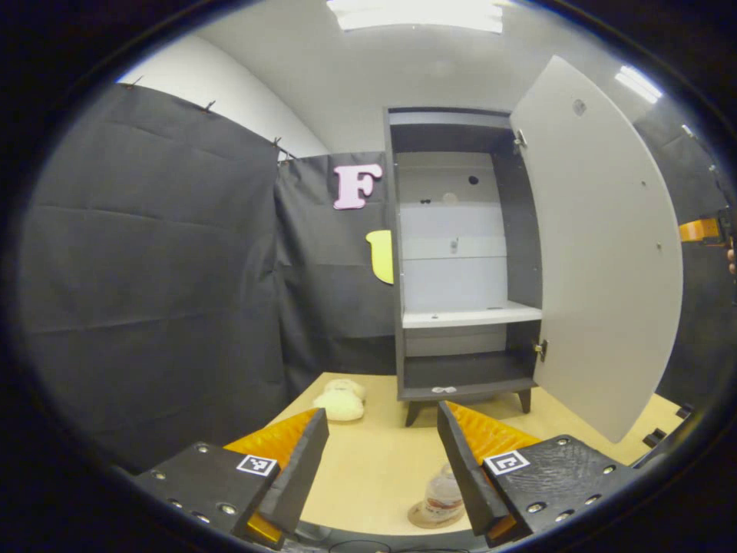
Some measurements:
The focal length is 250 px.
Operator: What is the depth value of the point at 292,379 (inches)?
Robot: 48.9 inches
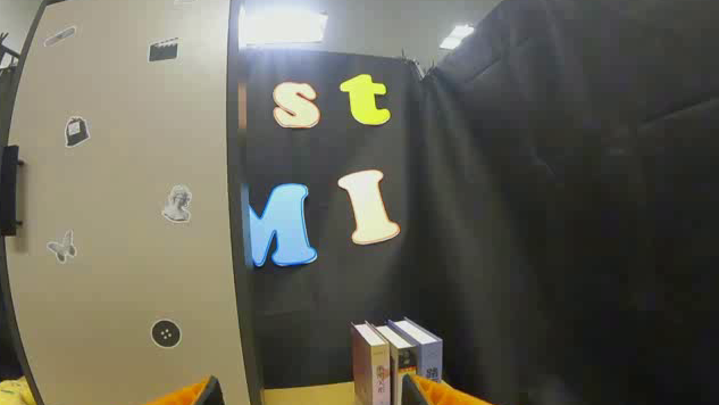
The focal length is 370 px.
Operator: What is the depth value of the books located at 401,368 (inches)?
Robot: 20.1 inches
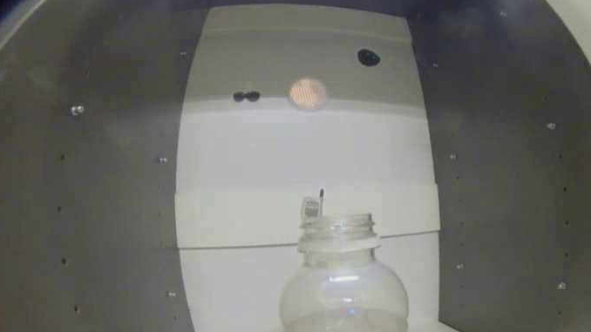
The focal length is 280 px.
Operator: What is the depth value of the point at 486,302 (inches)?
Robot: 9.1 inches
